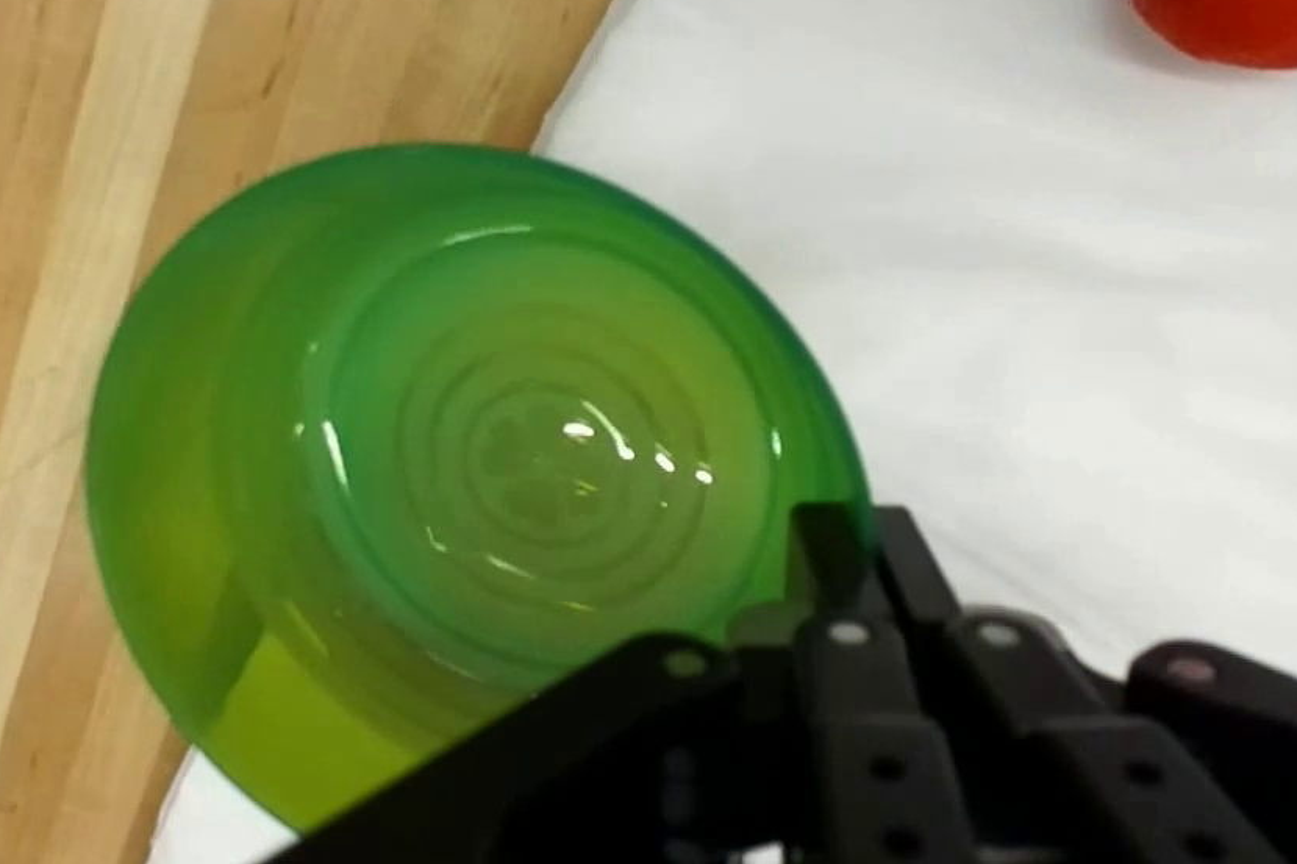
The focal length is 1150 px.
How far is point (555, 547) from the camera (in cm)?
20.3
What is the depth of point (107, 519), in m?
0.194
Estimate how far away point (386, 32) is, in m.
0.299
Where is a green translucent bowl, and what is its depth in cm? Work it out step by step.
Pixel: (497, 433)
Opposite edges: (107, 586), (759, 291)
Size in pixels = √((759 - 107)² + (586 - 291)²) = 716 px
Real size ≈ 12.1 cm
Distance from the camera = focal length × real size / size in pixels = 1150 × 12.1 / 716 = 19.4 cm
